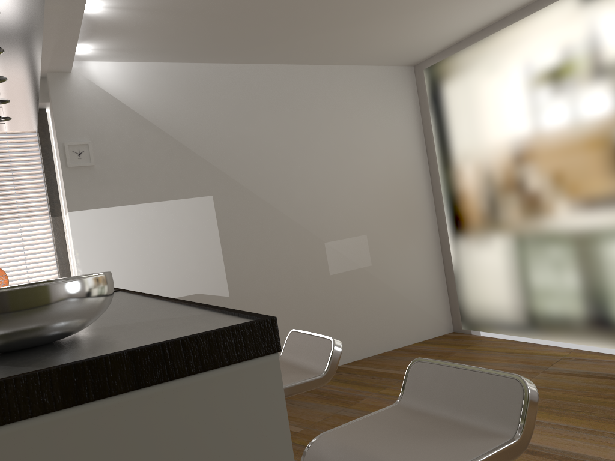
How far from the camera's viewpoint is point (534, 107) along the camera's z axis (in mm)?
4249

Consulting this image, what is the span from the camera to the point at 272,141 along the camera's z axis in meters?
4.66

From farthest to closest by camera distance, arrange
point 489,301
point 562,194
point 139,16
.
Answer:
1. point 489,301
2. point 562,194
3. point 139,16

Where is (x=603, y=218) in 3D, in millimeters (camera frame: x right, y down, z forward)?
(2150, -90, 3872)

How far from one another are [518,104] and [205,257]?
112 inches

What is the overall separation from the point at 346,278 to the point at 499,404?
367 centimetres

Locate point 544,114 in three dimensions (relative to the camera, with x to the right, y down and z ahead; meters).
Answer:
(1.86, -0.91, 4.18)

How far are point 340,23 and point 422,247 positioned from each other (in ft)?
7.76

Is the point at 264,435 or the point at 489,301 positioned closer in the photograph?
the point at 264,435

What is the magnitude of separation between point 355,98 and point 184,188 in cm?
190

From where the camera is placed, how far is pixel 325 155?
4.89 meters

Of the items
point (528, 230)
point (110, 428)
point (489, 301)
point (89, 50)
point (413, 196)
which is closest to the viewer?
point (110, 428)

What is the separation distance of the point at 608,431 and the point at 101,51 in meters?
3.98

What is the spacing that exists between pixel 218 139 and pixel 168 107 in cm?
47

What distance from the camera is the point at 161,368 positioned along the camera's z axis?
723mm

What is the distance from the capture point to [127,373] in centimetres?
70

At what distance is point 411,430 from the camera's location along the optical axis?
129cm

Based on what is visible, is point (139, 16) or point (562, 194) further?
point (562, 194)

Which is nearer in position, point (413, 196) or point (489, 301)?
point (489, 301)

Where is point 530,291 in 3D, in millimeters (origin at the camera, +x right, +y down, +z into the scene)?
(1892, 518, 4527)

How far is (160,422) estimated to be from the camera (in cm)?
72

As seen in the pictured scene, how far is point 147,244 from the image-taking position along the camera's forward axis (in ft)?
13.5

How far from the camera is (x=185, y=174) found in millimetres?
4277
